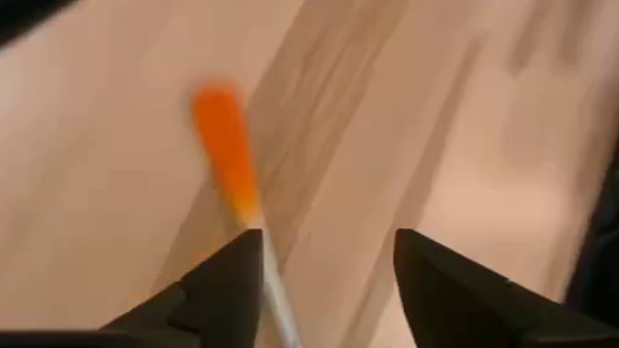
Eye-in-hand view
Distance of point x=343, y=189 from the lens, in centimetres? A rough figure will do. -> Point x=343, y=189 sits about 21 cm away.
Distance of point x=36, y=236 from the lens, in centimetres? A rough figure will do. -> Point x=36, y=236 sits about 15 cm away.
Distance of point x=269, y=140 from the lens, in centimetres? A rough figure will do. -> Point x=269, y=140 sits about 19 cm away.
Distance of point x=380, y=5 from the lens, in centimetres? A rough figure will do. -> Point x=380, y=5 sits about 23 cm away.
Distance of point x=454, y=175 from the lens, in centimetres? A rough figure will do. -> Point x=454, y=175 sits about 25 cm away.
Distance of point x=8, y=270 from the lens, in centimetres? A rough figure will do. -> Point x=8, y=270 sits about 14 cm away.
